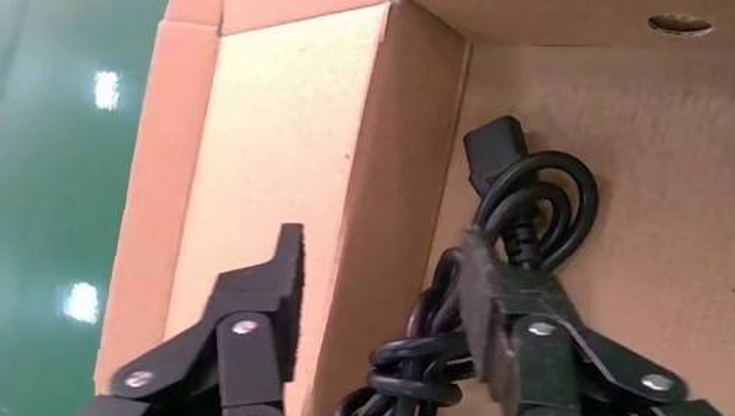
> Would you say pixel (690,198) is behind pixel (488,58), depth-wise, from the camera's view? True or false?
False.
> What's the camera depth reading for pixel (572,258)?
The depth at pixel (572,258) is 231 mm.
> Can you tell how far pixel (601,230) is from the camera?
From the lens, pixel (601,230) is about 227 mm away.
